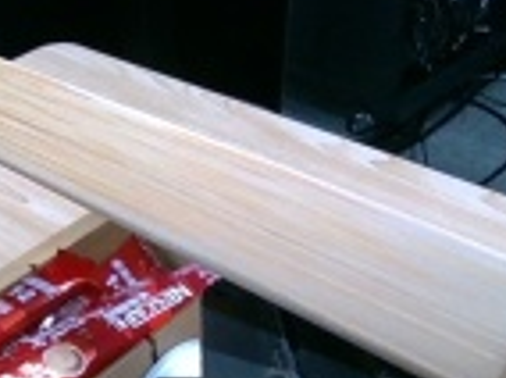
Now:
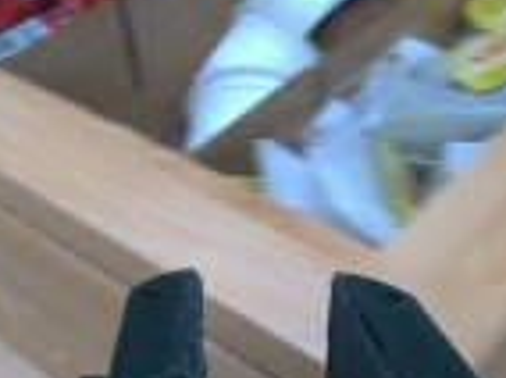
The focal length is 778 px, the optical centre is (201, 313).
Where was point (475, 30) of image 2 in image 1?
out of view
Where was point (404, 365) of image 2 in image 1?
on the gripper
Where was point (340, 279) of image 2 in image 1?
out of view
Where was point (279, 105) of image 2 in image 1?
out of view
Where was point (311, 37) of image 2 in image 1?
out of view
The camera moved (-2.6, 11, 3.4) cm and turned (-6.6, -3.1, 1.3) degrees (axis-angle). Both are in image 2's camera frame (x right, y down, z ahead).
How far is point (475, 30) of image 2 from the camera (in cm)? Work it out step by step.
Match in image 1: out of view, so can't triangulate
Depth by eye: about 22.4 cm
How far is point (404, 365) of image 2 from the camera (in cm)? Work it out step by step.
Match in image 1: it moves with the camera, so can't triangulate
Depth by eye: about 7.6 cm
